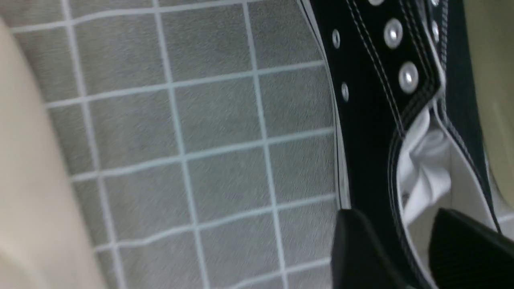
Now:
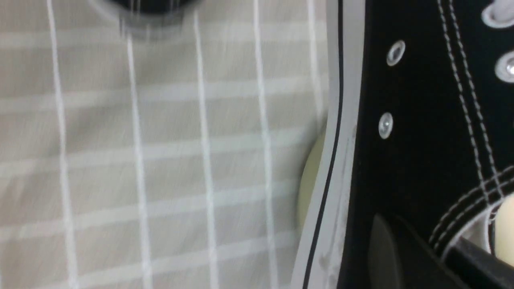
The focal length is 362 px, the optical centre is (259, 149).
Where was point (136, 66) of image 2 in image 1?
out of view
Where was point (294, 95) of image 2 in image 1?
out of view
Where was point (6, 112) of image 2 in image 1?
out of view
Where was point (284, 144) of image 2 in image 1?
out of view
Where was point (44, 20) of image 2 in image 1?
out of view
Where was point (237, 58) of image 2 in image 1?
out of view
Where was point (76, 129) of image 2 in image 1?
out of view
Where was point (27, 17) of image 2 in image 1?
out of view
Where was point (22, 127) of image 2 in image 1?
out of view
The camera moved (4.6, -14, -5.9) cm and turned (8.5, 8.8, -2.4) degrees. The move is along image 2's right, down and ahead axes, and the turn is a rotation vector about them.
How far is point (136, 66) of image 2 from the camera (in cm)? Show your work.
Same point in image 1: out of view, so can't triangulate
Depth by eye ≈ 26.6 cm
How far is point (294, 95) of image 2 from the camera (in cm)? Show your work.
Same point in image 1: out of view, so can't triangulate
Depth by eye ≈ 30.7 cm
